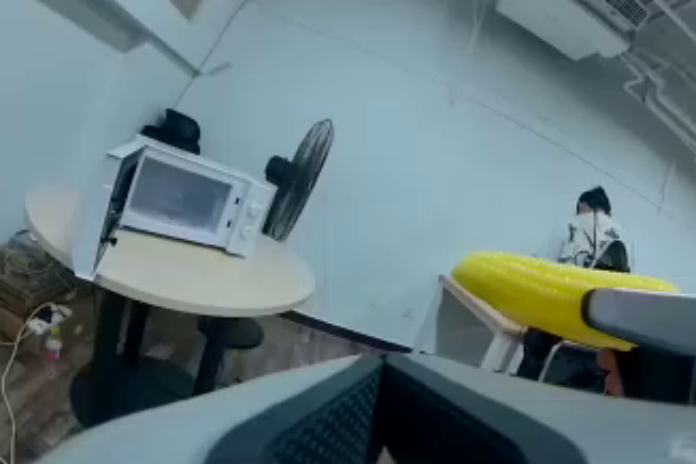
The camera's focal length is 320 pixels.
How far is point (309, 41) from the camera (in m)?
2.238
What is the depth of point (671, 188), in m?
2.779
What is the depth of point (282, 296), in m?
0.873
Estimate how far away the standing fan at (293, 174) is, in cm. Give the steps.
Actual span ≈ 29.0 cm
Edge pixels: (268, 162), (314, 185)
Apparent span = √((314 − 268)² + (185 − 162)²) = 51 px
Depth = focal length × actual span / apparent span = 320 × 29.0 / 51 = 182.0 cm
